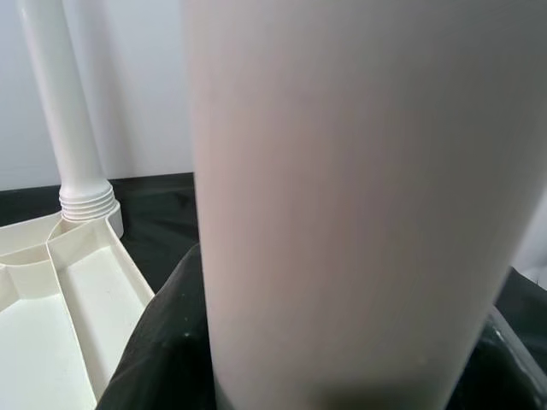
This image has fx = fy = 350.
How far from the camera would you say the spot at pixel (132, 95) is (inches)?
17.7 inches
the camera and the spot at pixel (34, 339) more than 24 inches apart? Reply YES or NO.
NO
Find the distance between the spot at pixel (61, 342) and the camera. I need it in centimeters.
26.3 centimeters
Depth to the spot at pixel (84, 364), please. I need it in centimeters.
23.8 centimeters
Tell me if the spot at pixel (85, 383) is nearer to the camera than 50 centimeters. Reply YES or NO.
YES
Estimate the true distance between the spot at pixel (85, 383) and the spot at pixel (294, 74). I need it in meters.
0.263 meters
